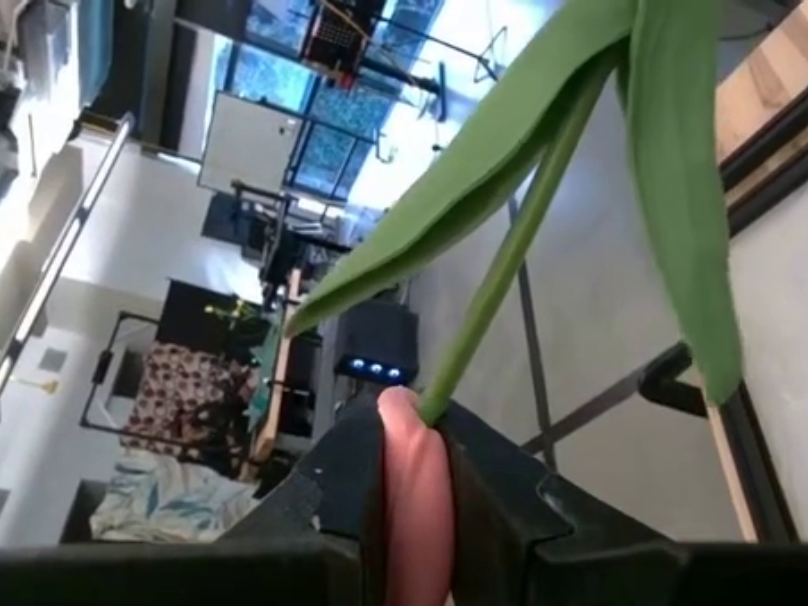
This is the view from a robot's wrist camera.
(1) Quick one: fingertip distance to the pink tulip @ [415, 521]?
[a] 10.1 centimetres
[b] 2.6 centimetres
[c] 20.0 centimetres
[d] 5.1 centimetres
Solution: [b] 2.6 centimetres
